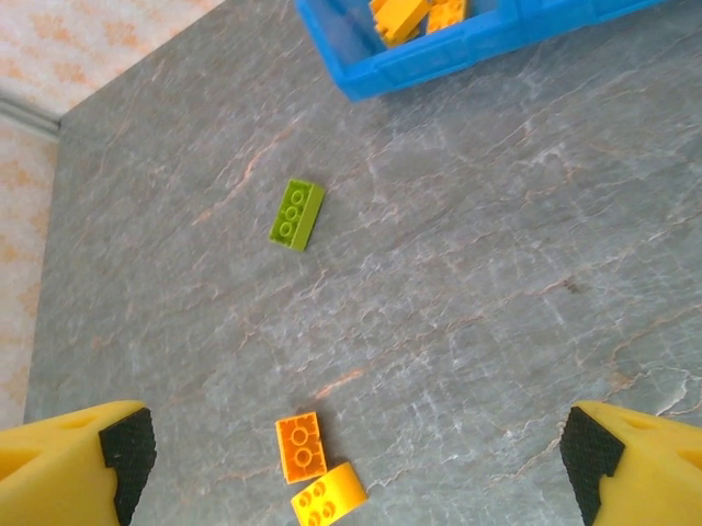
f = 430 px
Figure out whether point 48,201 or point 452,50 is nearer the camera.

Point 452,50.

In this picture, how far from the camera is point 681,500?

6.1cm.

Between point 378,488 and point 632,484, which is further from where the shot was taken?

Point 378,488.

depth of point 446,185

35.4cm.

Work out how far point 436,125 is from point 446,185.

5.8cm.

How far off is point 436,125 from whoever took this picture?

37.1cm.

